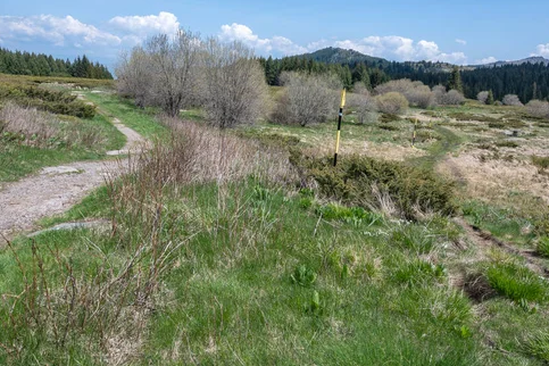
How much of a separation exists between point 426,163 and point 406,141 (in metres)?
11.8

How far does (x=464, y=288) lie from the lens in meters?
4.09

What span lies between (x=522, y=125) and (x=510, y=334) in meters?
62.1

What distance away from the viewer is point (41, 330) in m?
2.91

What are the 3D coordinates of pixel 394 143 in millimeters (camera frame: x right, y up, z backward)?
(10194, 3322, -32906)

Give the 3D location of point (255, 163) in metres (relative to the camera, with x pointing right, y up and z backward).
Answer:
(-0.40, 0.41, -8.17)

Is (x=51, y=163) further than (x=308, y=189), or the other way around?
(x=51, y=163)

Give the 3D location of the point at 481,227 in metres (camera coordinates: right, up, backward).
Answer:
(4.21, -0.91, -7.89)

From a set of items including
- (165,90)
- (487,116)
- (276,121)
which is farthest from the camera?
(487,116)

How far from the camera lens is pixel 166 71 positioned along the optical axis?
32720 millimetres

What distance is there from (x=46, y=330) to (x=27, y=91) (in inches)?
1178

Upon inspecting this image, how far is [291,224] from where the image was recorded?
528 cm

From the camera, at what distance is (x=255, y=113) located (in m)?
31.7

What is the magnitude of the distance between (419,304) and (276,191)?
3706mm

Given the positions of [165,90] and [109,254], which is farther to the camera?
[165,90]

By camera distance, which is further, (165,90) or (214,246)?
(165,90)

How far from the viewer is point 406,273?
4.02 meters

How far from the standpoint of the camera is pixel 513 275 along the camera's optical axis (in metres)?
4.22

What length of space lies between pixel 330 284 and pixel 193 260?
4.73ft

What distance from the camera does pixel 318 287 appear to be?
3730 millimetres

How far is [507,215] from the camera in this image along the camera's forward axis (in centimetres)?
1146

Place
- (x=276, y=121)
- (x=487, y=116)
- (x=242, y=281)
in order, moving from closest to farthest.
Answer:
(x=242, y=281) → (x=276, y=121) → (x=487, y=116)

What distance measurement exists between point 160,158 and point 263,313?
3752 mm
